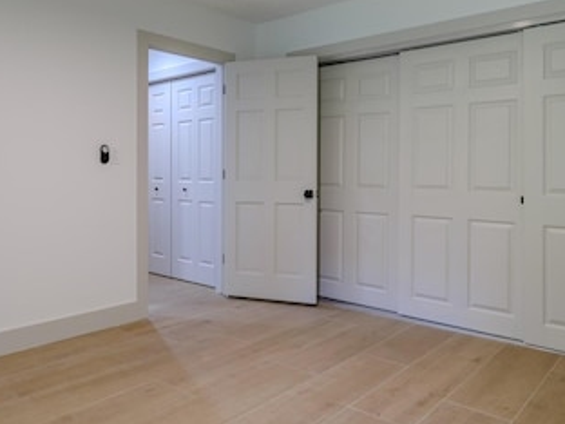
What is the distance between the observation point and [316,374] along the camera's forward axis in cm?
286

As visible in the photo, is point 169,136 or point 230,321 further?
point 169,136

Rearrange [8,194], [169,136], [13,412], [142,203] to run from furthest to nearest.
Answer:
[169,136] > [142,203] > [8,194] > [13,412]

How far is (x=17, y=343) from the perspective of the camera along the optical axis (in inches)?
122

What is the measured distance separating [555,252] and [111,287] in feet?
9.95

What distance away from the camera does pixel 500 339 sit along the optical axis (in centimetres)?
346

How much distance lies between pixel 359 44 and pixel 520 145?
1471mm

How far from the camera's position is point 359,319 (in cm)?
390

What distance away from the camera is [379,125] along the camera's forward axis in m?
4.03

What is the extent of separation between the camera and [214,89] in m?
4.69

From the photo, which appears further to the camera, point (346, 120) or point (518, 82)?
point (346, 120)

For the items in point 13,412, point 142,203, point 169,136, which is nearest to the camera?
point 13,412

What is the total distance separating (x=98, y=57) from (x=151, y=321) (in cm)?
200

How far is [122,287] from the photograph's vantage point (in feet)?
12.0

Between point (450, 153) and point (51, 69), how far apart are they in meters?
2.86

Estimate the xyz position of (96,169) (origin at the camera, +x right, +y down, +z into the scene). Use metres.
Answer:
(-1.34, -0.32, 3.46)

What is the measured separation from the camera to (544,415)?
2425mm

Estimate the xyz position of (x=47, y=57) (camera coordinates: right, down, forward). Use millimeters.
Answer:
(-1569, -1040, 3133)

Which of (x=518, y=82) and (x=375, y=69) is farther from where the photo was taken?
(x=375, y=69)

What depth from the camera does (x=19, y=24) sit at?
2.98 metres

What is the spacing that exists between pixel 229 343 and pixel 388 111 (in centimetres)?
219

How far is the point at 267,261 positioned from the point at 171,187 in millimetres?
1601

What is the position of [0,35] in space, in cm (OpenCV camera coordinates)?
(-176, -111, 291)
